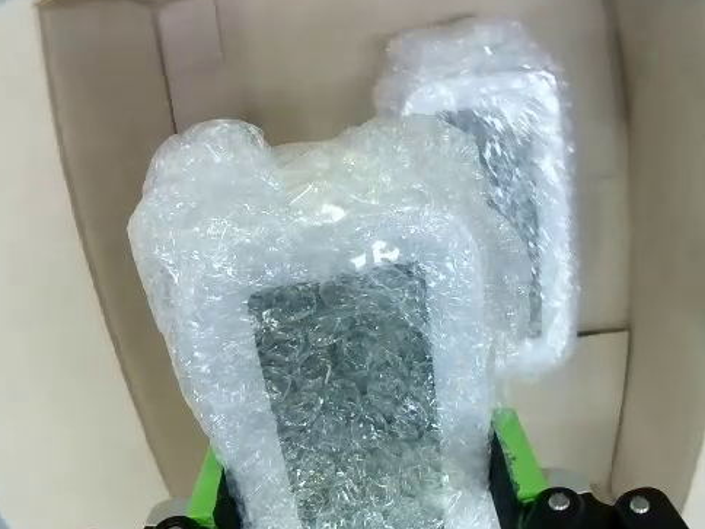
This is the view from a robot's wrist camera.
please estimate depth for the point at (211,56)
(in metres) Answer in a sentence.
From where the picture was taken, the point at (211,56) is about 0.264 metres away.

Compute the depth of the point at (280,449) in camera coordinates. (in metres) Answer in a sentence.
Along the camera's viewing axis, the point at (280,449) is 0.117 metres out.

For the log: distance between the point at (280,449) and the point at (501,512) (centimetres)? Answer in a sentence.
Going straight from the point at (280,449) to the point at (501,512) covers 5.6 centimetres.

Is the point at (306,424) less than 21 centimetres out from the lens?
Yes.

